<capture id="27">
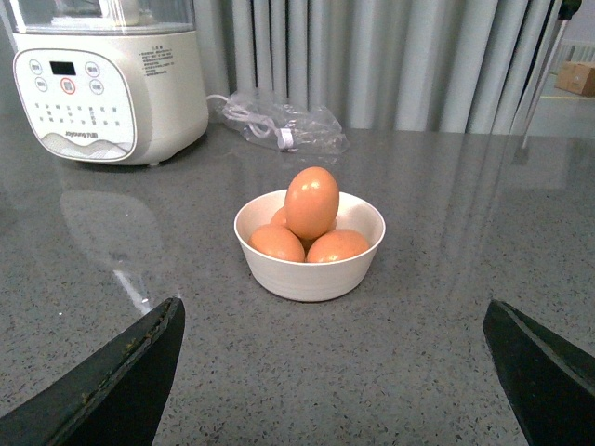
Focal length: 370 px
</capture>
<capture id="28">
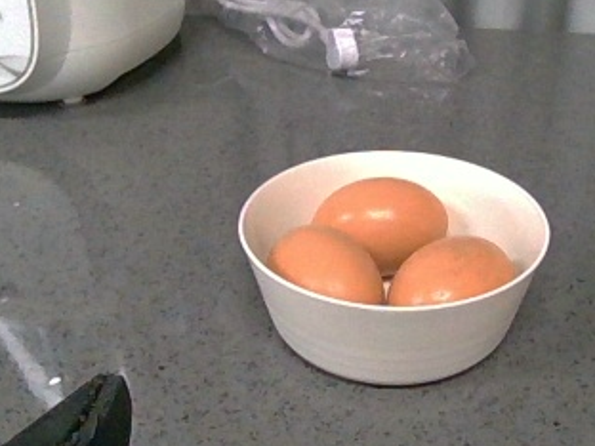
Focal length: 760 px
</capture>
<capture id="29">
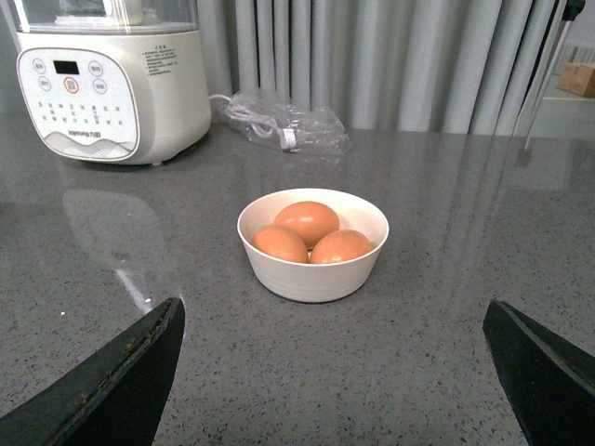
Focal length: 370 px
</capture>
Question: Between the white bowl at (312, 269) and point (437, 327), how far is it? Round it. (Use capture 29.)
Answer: The distance is about 4in.

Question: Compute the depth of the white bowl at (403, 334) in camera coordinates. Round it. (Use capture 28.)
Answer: Around 10in.

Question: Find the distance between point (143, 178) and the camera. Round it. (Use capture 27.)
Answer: Point (143, 178) sits about 19in away.

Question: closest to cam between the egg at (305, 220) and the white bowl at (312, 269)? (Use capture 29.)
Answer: The white bowl is in front.

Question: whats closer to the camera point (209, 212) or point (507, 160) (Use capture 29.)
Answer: That would be point (209, 212).

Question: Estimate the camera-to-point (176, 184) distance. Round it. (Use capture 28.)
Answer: The camera is 17in from point (176, 184).

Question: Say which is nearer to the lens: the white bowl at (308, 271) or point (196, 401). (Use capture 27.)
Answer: Point (196, 401), by the look of it.

